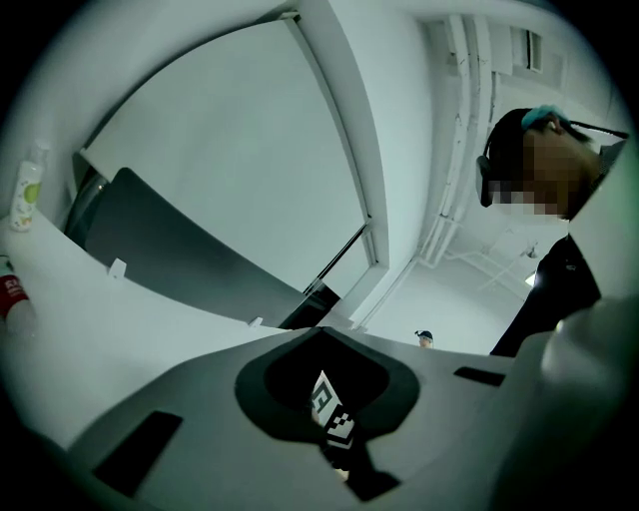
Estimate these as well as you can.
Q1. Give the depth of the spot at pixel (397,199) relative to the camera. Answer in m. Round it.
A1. around 1.01 meters

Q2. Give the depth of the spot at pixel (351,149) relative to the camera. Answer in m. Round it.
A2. around 0.74 meters

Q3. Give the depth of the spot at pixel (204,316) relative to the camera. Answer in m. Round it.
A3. around 0.40 meters

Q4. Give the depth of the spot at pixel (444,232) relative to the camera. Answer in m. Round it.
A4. around 2.01 meters

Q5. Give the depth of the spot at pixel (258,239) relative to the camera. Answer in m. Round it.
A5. around 0.63 meters

